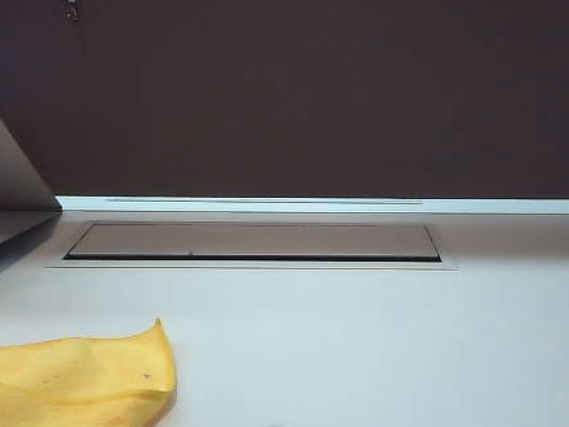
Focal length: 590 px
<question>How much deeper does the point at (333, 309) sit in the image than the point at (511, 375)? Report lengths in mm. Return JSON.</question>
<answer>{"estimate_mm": 87}</answer>
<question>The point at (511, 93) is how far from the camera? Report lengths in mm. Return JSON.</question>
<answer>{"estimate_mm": 647}</answer>
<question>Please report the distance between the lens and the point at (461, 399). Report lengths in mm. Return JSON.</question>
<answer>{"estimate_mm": 384}</answer>
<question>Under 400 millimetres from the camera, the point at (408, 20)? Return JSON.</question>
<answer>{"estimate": false}</answer>
